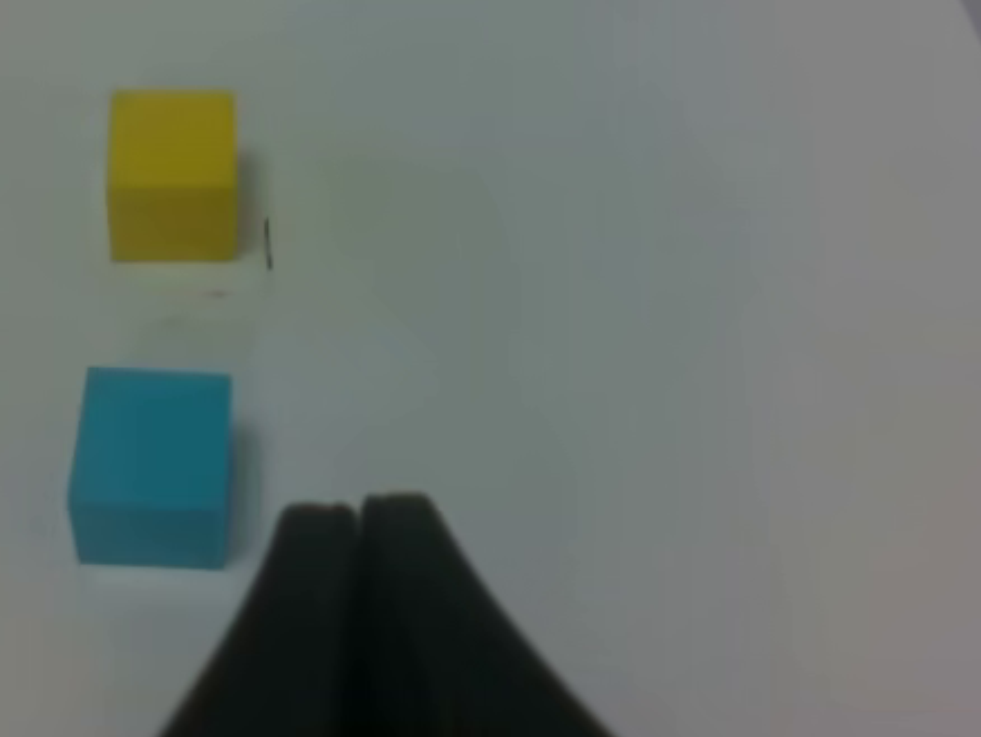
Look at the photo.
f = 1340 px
Query: What is the forward (approach-axis) distance from the jaw tips to the blue cube at (155, 462), in cm?
Result: 20.3 centimeters.
Query: What left-right shift would put the TCP in line with the blue cube at (155, 462), in cm?
Result: Left: 3.9 centimeters.
Query: If we only count the gripper's forward direction, how far is the yellow cube at (173, 171) from the fingertips, in cm?
Result: 28.8 centimeters.
